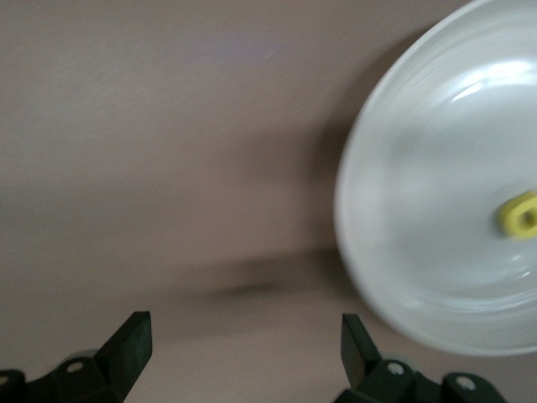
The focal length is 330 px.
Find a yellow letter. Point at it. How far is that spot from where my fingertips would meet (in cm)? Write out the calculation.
Where the fingertips would meet: at (249, 321), depth ≈ 16.4 cm
Yellow letter: at (522, 213), depth ≈ 18.7 cm
Forward = object depth − fingertip depth = 18.7 − 16.4 = 2.3 cm
Right of the fingertips ≈ 15.7 cm
Down from the fingertips ≈ -5.3 cm
Distance = √(forward² + right² + down²) = √(2.3² + 15.7² + (-5.3)²) = 16.7 cm
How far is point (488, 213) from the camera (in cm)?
18.9
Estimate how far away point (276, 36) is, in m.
0.17
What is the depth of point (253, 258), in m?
0.20
